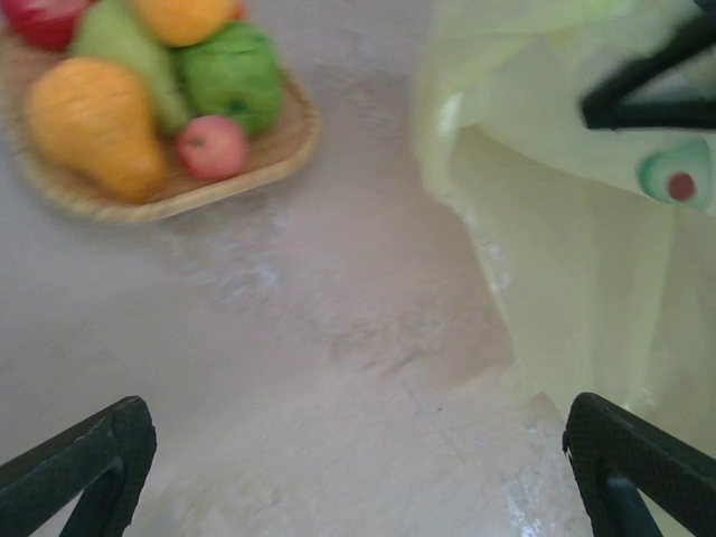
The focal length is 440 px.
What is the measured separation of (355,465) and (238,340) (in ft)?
0.332

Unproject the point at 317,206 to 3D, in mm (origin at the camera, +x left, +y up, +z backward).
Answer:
(27, 44, -328)

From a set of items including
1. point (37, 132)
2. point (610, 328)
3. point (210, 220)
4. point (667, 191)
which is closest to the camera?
point (667, 191)

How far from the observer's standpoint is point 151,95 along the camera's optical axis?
0.943 feet

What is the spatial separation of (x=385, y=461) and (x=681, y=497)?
8.36 inches

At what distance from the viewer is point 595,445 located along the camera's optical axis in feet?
0.272

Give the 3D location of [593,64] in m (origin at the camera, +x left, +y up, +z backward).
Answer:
(-0.104, 0.087, -0.187)

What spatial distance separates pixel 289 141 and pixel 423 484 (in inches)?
9.78

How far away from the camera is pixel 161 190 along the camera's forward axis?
0.268 meters

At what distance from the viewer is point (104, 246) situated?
27.1 centimetres

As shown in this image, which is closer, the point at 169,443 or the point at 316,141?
the point at 169,443

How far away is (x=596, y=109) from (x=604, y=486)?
0.558ft

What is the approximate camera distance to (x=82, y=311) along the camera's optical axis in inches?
9.86

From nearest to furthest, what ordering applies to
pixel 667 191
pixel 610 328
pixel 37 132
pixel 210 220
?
pixel 667 191
pixel 37 132
pixel 210 220
pixel 610 328

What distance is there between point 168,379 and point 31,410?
0.217 ft

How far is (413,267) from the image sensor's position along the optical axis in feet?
1.068

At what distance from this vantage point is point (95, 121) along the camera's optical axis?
0.235 m

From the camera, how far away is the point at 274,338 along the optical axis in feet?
0.897

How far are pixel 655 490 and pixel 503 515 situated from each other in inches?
8.98

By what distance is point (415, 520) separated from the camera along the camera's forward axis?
246mm

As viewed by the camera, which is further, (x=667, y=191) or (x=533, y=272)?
(x=533, y=272)

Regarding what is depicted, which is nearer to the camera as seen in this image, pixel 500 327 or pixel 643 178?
pixel 643 178

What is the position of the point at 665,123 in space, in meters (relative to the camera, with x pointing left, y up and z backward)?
(-0.131, 0.060, -0.182)
